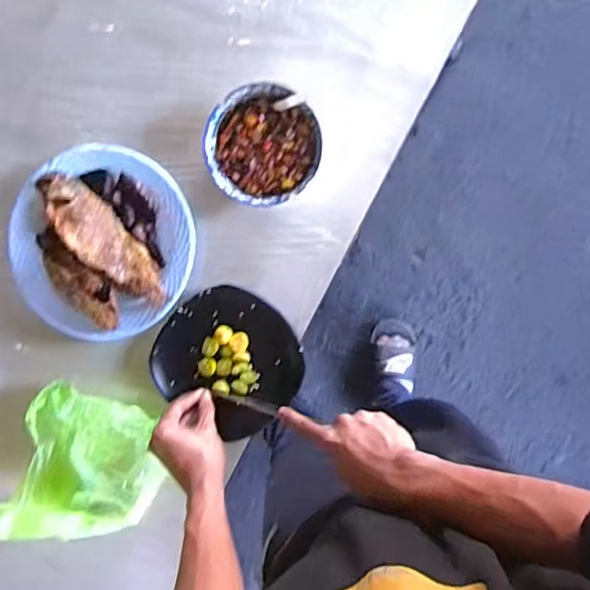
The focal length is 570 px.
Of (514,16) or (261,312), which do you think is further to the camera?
(514,16)

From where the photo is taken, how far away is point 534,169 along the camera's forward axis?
4.661 ft

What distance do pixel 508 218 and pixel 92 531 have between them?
1145mm

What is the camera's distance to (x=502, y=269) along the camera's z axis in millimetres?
1414

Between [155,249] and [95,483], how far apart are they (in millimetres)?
319

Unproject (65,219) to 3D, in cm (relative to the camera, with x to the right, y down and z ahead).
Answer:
(-28.3, -9.3, 70.4)

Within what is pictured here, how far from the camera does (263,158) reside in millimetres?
732

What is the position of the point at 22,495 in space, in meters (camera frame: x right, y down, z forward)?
(-0.370, 0.272, 0.775)

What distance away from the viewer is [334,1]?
77.4 centimetres

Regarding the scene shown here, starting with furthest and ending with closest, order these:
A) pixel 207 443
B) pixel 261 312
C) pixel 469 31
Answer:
pixel 469 31, pixel 261 312, pixel 207 443

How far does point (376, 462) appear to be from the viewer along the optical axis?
597 mm

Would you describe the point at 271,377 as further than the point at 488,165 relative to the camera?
No

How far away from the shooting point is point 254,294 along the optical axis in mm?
781

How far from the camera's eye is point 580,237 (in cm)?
141.5

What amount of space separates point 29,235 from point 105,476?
33.8 cm

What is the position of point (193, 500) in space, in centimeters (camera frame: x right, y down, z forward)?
(-11.5, 23.4, 65.1)

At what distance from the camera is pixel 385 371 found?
4.585 feet

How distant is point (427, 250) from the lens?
1.426 metres

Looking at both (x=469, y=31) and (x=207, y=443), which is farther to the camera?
(x=469, y=31)

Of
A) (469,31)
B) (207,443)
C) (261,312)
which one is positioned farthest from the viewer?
(469,31)

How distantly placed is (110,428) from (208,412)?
126 millimetres

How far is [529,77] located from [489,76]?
0.343 feet

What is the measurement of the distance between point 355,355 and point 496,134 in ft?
2.138
